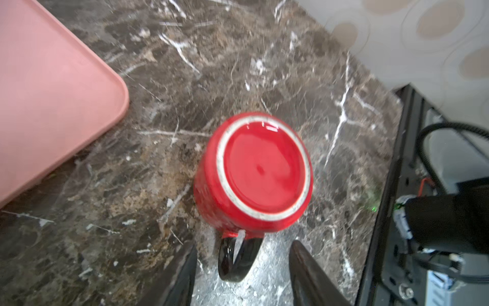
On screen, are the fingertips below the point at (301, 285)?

no

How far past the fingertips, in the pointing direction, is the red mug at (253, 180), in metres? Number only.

0.029

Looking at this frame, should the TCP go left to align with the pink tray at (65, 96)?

yes

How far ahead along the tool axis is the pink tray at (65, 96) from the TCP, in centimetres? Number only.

11.0

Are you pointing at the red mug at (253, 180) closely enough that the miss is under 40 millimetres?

yes

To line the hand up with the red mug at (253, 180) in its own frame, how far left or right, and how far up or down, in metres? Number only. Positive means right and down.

(0.007, -0.023)

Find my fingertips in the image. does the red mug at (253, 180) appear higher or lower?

higher

